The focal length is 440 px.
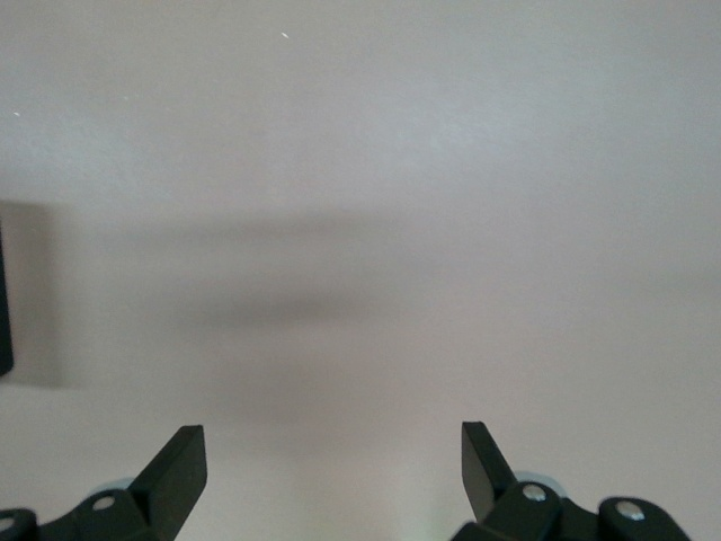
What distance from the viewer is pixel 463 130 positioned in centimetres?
49.5

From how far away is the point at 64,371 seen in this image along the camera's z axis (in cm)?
59.0

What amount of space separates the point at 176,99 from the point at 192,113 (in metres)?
0.02

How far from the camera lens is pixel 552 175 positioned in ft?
1.65

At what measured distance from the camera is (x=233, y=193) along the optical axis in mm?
523

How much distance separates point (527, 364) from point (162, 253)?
0.48m

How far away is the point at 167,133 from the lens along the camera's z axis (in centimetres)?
51.1

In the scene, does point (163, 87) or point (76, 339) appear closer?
point (163, 87)

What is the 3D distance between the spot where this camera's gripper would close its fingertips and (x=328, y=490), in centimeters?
51.4

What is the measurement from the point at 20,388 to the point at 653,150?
865mm

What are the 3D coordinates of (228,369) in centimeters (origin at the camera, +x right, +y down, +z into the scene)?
(-17.9, 12.8, 57.7)

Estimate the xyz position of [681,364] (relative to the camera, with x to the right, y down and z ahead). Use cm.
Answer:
(40.1, 11.7, 54.5)

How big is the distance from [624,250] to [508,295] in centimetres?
14.5

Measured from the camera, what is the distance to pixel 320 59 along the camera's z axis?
485mm

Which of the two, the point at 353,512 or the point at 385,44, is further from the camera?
the point at 353,512

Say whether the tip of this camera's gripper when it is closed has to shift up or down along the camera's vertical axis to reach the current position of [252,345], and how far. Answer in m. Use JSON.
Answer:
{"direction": "down", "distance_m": 0.036}

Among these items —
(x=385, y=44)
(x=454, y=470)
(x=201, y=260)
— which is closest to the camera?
(x=385, y=44)

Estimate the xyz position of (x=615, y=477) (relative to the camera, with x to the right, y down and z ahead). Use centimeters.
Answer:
(34.2, 27.8, 58.6)

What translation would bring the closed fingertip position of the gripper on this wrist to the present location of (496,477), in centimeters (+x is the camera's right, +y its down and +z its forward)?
(4.6, -0.6, -4.9)

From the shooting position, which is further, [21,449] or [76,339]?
[21,449]

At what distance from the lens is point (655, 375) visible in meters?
0.55

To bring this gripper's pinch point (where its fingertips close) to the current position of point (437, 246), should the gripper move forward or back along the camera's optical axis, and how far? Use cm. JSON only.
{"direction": "forward", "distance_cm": 36.3}

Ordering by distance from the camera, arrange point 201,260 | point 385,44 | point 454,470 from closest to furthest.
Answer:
point 385,44 → point 201,260 → point 454,470

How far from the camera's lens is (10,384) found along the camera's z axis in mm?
598

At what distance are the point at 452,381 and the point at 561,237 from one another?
0.23 meters

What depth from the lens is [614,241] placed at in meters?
0.52

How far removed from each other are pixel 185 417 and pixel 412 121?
489 mm
